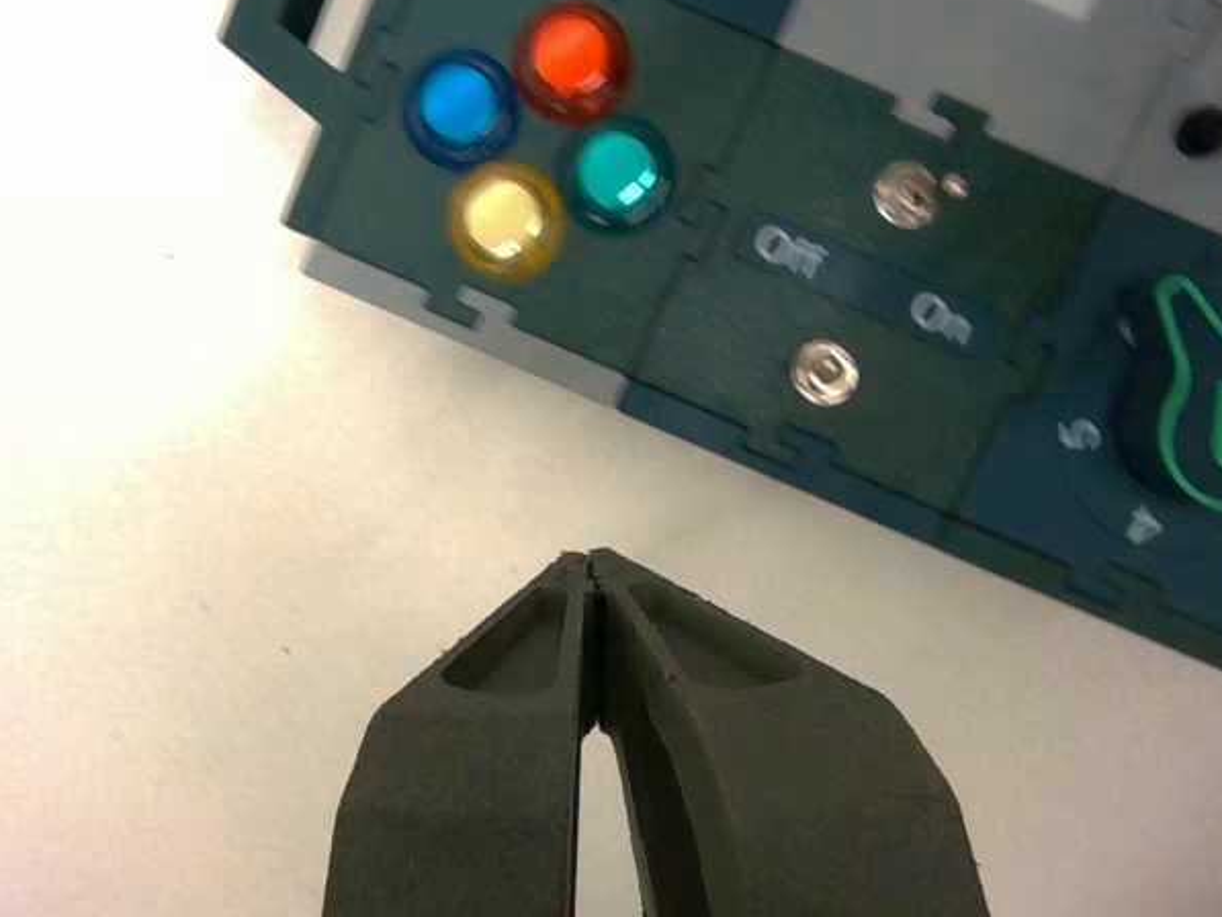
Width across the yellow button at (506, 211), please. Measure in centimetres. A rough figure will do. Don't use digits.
Three centimetres.
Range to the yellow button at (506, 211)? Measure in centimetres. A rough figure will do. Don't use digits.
Twenty-five centimetres.
